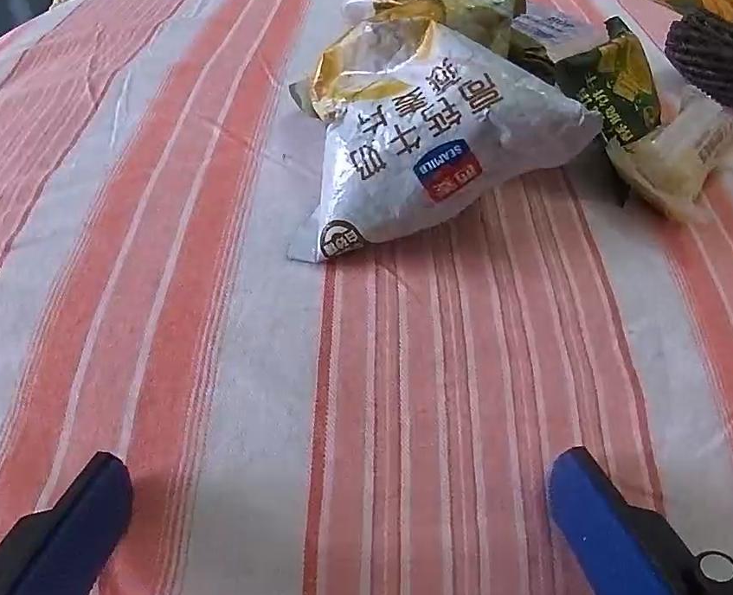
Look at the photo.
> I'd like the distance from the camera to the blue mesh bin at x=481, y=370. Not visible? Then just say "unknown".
unknown
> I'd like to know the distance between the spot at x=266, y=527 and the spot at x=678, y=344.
My estimate is 12.3 cm.
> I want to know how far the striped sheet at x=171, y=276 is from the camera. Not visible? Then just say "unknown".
That's 14.5 cm.
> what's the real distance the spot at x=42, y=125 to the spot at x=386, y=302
Estimated: 17.7 cm.
